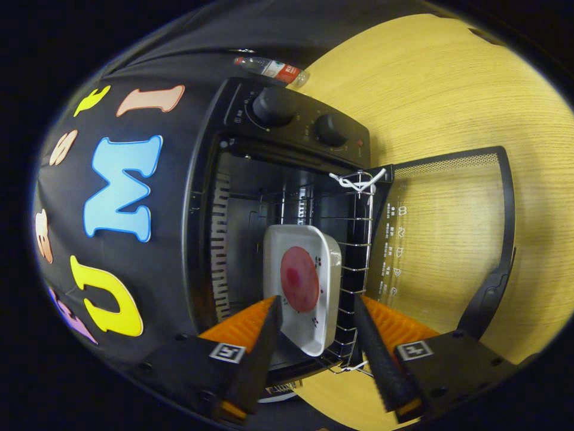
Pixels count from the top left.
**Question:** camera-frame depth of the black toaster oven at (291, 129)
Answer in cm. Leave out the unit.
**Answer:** 14.2

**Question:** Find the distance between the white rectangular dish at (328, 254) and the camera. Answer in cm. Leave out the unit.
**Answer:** 14.4

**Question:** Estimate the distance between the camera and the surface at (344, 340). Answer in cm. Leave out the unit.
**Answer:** 14.6

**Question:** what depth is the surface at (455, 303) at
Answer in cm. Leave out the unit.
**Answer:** 9.8

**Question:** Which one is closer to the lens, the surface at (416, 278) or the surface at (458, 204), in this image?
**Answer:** surface at (458, 204)

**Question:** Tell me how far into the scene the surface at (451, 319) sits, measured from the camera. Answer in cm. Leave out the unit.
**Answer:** 9.6

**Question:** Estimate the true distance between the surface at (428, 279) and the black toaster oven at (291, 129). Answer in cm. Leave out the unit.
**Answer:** 18.9

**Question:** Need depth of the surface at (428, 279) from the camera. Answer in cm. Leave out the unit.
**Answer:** 12.5

